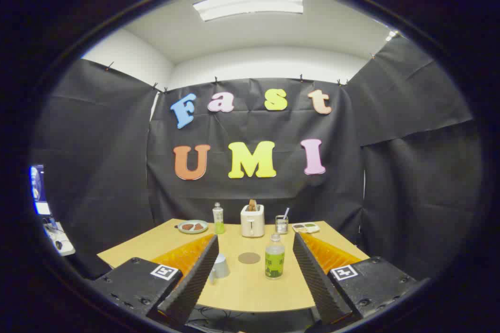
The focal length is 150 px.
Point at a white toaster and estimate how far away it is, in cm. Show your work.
Position in the image: (252, 220)
Endpoints: (240, 220), (264, 220)
Size in the image = 264 − 240 = 24 px
True size ≈ 12.6 cm
Depth = focal length × true size / size in the image = 150 × 12.6 / 24 = 78.8 cm
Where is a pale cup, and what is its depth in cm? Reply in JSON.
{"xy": [220, 266], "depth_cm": 38.7}
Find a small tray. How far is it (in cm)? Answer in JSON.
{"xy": [306, 227], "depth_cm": 82.1}
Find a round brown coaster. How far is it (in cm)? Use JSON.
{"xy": [249, 258], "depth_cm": 53.8}
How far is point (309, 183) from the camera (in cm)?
105.2
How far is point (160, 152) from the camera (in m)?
1.092
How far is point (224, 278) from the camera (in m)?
0.379
